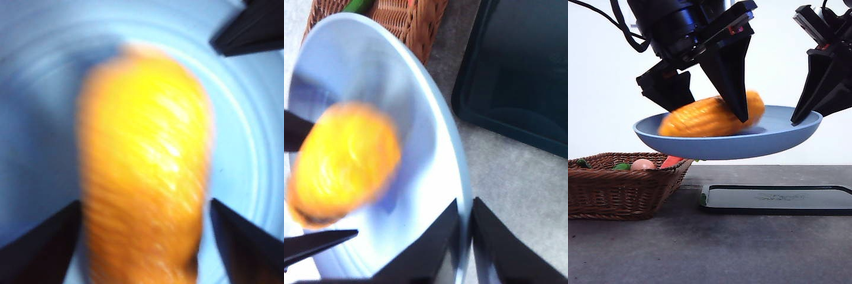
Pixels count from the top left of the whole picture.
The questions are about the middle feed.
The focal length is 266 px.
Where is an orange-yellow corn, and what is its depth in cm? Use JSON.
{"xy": [346, 160], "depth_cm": 14.6}
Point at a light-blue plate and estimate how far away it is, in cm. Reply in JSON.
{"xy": [390, 77], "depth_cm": 15.2}
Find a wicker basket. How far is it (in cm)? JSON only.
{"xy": [408, 17], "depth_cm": 24.1}
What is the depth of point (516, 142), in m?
0.24
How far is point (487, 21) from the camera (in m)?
0.26
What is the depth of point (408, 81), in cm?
14.1
